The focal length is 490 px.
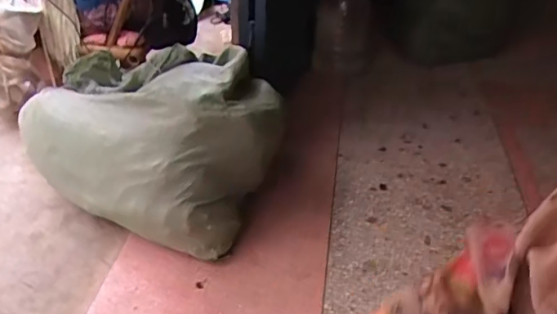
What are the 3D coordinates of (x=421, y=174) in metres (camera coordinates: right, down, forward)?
(0.453, 0.055, 1.556)

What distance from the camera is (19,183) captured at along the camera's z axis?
1.502m

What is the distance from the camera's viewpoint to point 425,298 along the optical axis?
0.347 metres

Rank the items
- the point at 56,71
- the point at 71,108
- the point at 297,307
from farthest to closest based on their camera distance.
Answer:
1. the point at 56,71
2. the point at 71,108
3. the point at 297,307

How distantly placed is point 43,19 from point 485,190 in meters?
1.519

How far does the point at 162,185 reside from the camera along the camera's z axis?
1.105m

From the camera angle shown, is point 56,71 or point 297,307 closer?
point 297,307

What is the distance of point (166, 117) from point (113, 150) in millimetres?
150

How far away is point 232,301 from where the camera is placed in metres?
1.111

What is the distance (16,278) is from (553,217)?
1.200 meters

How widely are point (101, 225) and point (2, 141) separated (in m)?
0.634

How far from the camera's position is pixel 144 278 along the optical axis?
1.152m

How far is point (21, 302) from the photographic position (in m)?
1.124

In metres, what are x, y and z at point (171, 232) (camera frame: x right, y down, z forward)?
(-0.246, 0.174, 1.136)

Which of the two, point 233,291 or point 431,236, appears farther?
point 431,236

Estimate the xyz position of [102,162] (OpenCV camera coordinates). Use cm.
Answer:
(-41.8, 1.3, 117.0)

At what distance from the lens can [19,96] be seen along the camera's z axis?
1.740m

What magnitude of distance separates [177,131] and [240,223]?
1.019ft

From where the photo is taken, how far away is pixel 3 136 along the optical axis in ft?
5.690

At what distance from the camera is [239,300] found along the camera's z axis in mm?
1113

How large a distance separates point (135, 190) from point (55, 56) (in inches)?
34.83

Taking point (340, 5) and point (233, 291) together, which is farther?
point (340, 5)

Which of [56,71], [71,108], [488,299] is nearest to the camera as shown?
[488,299]
